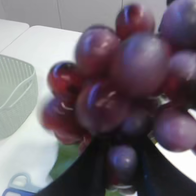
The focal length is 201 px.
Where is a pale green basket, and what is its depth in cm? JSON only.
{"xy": [6, 102], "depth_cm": 34.4}
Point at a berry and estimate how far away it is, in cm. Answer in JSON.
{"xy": [124, 162], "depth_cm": 8.5}
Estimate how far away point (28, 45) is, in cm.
63.9
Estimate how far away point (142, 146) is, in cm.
9.7
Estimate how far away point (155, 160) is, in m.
0.08
